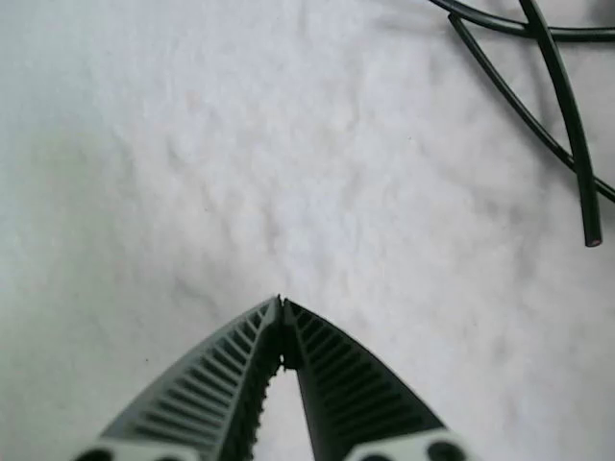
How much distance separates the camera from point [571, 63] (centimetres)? about 16.5 cm
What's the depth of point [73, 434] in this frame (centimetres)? about 17.8 cm
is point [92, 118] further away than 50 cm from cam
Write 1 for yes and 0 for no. 0
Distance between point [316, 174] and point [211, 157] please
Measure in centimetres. about 4.5 cm
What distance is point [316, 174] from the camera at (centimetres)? about 17.5 cm
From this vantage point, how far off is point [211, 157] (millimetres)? about 182 mm
